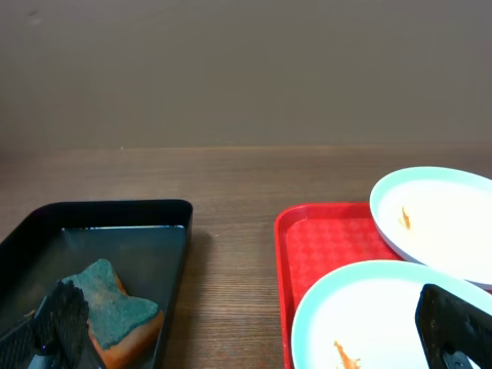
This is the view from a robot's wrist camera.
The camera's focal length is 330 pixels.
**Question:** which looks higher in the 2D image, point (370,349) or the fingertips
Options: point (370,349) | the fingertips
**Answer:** the fingertips

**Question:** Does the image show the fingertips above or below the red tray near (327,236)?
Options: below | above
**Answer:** below

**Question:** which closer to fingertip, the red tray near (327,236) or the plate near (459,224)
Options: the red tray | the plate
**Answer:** the red tray

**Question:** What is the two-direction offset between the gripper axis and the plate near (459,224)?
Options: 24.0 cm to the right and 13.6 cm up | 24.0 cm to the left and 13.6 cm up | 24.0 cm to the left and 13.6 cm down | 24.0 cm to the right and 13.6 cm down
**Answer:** 24.0 cm to the right and 13.6 cm down

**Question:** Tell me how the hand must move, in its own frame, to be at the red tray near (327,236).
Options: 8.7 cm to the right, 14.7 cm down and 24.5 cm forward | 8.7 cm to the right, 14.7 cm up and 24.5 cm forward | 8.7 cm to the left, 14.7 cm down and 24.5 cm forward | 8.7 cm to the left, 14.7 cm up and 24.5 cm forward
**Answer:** 8.7 cm to the right, 14.7 cm down and 24.5 cm forward

